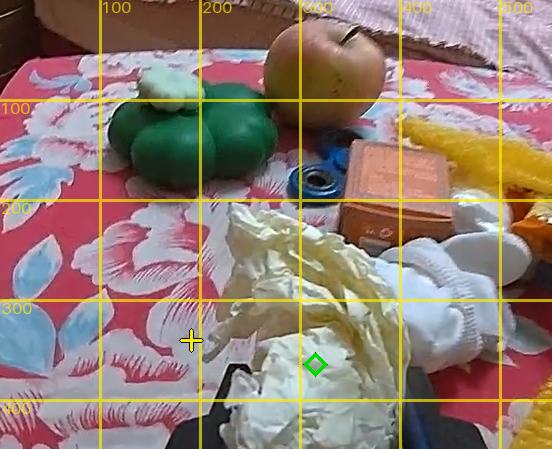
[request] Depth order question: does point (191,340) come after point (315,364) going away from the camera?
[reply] Yes.
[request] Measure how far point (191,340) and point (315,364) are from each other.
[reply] 9.7 centimetres.
